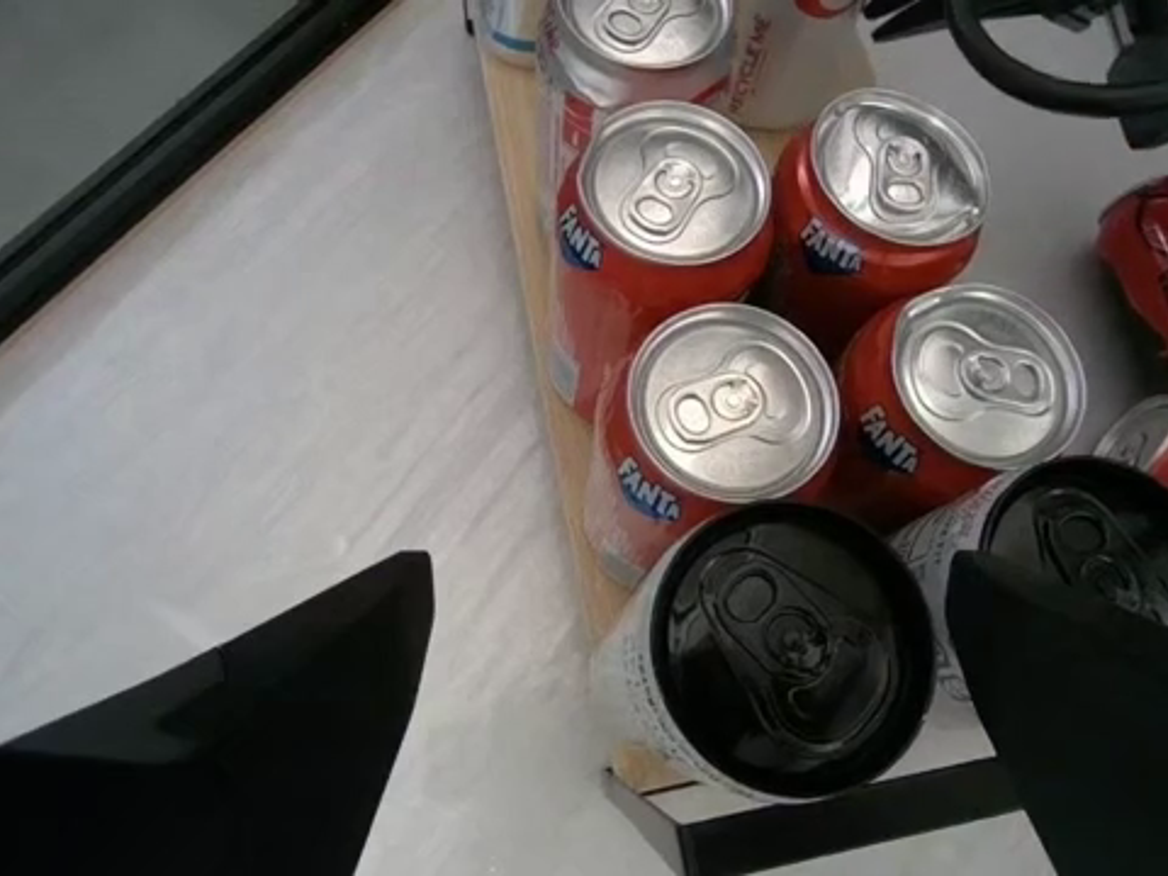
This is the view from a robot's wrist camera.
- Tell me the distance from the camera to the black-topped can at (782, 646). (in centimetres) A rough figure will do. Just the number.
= 15
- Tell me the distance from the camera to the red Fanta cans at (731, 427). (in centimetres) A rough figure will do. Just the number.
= 20
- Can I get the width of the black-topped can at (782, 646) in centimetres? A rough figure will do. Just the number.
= 5
